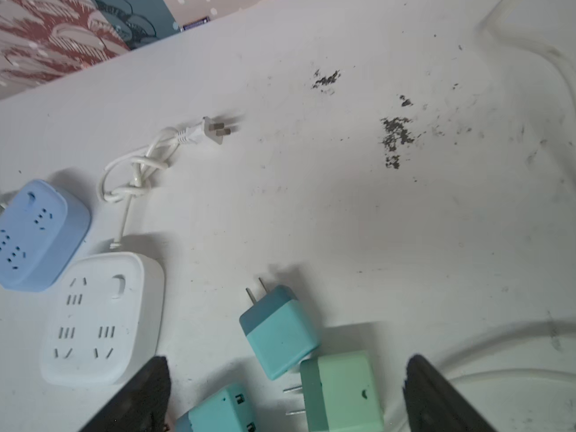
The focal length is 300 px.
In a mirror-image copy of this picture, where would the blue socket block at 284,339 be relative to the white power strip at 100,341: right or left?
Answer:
left
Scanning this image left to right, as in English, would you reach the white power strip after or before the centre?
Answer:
before
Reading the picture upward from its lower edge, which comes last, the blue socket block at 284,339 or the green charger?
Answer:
the blue socket block
